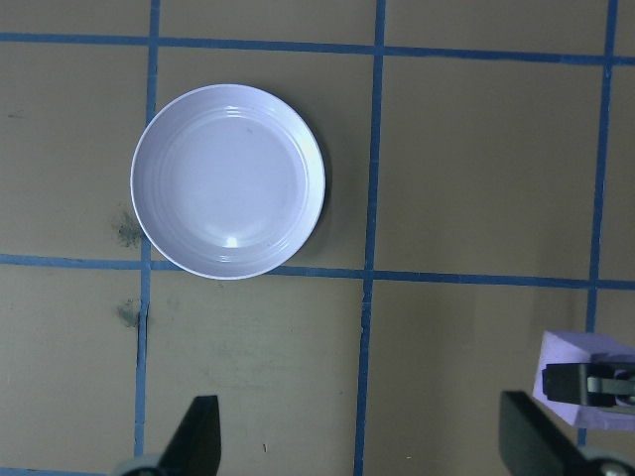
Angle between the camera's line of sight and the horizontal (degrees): 88
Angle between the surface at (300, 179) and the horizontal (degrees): 21
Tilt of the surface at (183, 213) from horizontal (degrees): 8
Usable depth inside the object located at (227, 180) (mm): 23
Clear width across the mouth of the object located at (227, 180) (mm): 188
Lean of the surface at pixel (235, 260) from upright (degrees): 52
